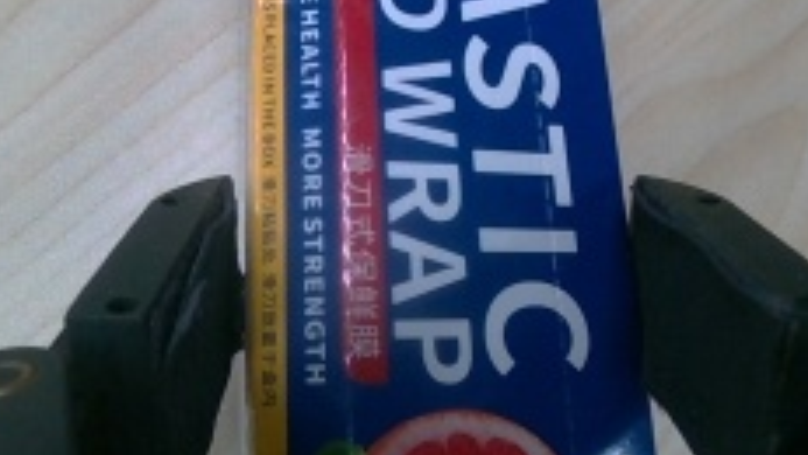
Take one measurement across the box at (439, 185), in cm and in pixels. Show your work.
Actual span ≈ 4.4 cm
Opposite edges: (250, 185), (620, 185)
Span in pixels = 620 − 250 = 370 px
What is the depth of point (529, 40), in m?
0.094
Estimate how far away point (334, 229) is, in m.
0.082
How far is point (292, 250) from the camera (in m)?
0.081
